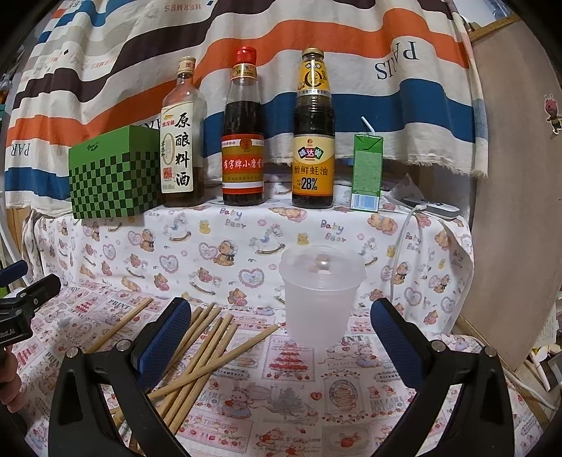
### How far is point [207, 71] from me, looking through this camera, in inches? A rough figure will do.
10

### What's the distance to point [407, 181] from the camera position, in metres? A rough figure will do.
0.36

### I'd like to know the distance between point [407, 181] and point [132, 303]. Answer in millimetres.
543

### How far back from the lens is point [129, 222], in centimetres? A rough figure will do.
28

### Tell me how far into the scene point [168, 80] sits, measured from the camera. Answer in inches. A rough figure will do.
12

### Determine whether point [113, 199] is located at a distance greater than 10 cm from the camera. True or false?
True.

